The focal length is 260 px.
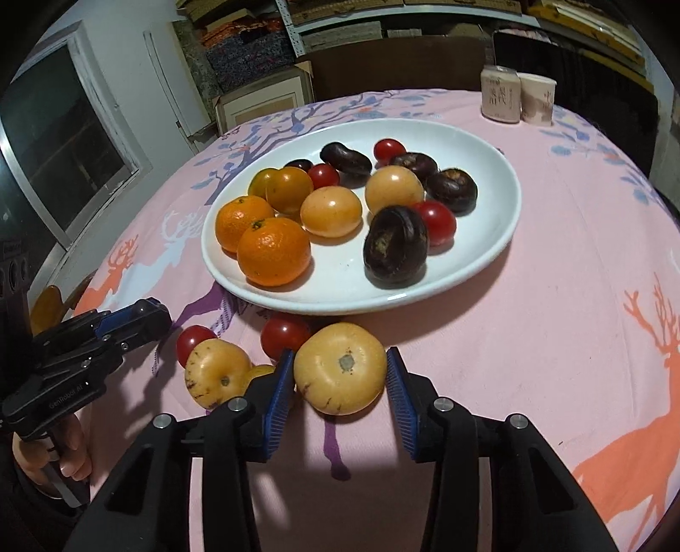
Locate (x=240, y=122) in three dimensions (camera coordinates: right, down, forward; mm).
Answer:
(-577, -953, 1193)

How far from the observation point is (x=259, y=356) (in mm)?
153

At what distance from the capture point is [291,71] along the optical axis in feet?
3.094

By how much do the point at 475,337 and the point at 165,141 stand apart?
1.595m

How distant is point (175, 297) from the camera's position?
0.208 metres

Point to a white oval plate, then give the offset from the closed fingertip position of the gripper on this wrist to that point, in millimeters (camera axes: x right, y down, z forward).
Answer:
(488, 169), offset (119, -135, 45)

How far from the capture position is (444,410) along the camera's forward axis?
0.241 ft

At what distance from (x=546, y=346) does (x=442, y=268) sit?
7.7 centimetres

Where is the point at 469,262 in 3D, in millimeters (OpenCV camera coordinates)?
(62, -13, 116)

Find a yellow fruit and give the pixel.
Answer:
(340, 367)

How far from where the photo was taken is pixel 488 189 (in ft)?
0.554

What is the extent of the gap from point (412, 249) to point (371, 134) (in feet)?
0.674

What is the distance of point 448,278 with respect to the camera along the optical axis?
10.9 cm

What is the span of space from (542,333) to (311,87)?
4.489ft

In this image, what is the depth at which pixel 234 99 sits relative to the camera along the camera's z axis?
3.631 feet

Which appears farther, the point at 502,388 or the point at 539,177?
the point at 539,177

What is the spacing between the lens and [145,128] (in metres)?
0.871

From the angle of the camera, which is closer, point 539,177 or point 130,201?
point 539,177
